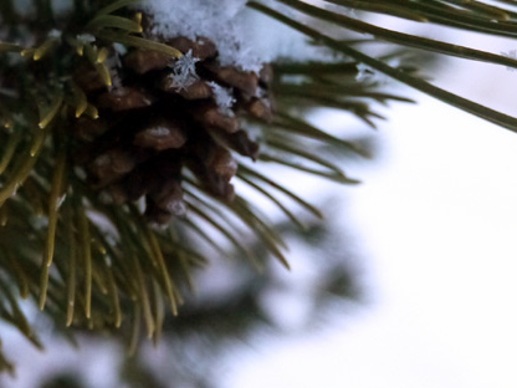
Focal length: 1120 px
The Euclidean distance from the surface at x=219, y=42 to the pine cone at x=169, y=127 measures 0.7 inches.
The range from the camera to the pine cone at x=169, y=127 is 7.6 inches.
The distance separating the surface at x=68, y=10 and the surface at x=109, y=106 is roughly 0.9 inches.
